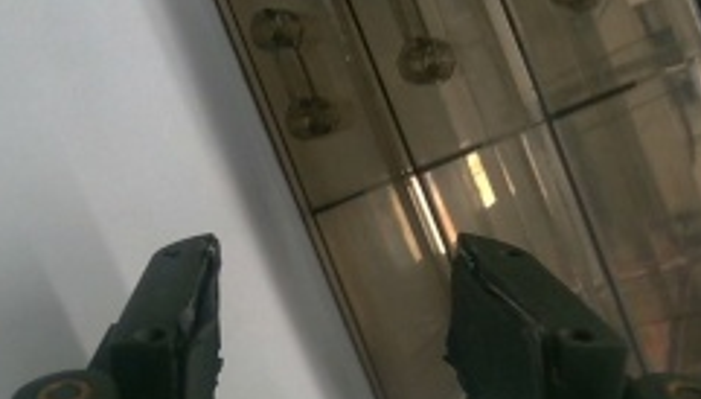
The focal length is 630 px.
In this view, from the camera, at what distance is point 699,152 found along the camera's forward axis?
0.452 ft

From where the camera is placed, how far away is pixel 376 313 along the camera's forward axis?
178 millimetres

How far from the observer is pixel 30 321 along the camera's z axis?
0.355 ft

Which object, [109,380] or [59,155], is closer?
[109,380]

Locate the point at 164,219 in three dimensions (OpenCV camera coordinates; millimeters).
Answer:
(-43, 5, 142)

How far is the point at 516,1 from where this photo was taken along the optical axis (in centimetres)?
14.8

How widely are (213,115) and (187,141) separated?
0.047 feet

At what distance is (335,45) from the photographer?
0.17 meters

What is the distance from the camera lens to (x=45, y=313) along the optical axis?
4.38 inches

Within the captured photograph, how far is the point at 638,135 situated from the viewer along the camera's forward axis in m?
0.14

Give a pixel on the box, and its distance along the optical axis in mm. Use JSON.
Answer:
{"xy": [478, 149], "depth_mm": 158}

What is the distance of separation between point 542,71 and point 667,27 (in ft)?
0.08

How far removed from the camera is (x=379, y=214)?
0.17 metres

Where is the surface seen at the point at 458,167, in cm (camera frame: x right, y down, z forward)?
(2.6, -0.8, 16.2)

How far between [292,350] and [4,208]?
0.08 metres

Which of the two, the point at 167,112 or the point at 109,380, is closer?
the point at 109,380
